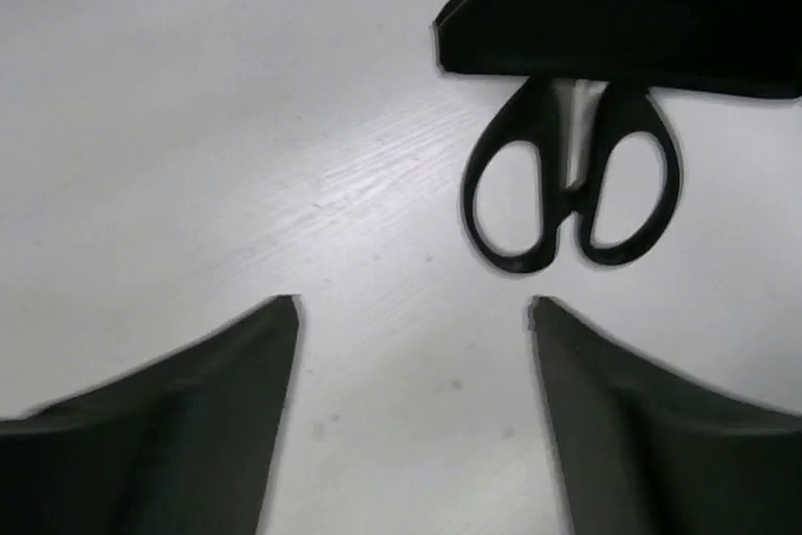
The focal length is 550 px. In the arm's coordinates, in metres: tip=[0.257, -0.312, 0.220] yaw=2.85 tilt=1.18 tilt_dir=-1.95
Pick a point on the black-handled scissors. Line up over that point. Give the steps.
Black-handled scissors: pixel (536, 118)
Where the gripper would land: (360, 364)
Offset right in the picture ~ 0.029 m
Offset up in the picture ~ 0.047 m
Picture right, in the arm's axes = (cos(yaw), sin(yaw)) = (cos(2.85), sin(2.85)) = (-0.958, 0.287)
Picture up, in the arm's axes = (-sin(yaw), cos(yaw)) = (-0.287, -0.958)
Move = offset right * picture right + offset up * picture up = 0.029 * (-0.958, 0.287) + 0.047 * (-0.287, -0.958) = (-0.041, -0.037) m
Goal = tip + move = (0.257, -0.312) + (-0.041, -0.037) = (0.216, -0.349) m
Length of the move = sqrt((-0.041)**2 + (-0.037)**2) = 0.055 m
Lined up to begin with (within 0.02 m)? 0.055 >= 0.02, so no
